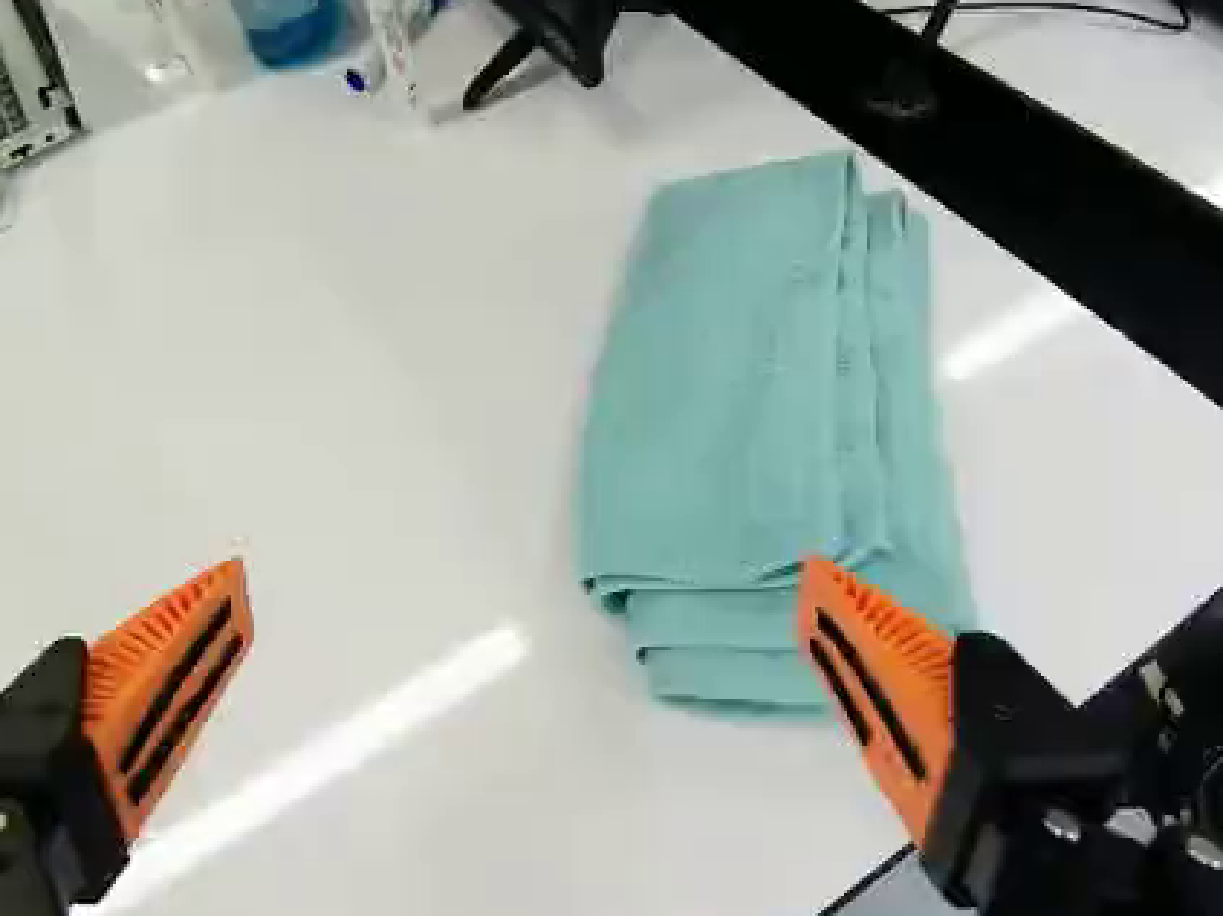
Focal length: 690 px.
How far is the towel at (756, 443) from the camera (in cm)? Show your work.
True size ≈ 13.9 cm
Endpoints: (580, 465), (938, 421)
Size in the image = √((938 − 580)² + (465 − 421)²) = 361 px
Depth = focal length × true size / size in the image = 690 × 13.9 / 361 = 26.6 cm
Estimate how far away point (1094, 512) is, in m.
0.27
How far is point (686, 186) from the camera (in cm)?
36.5
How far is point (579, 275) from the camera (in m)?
0.36
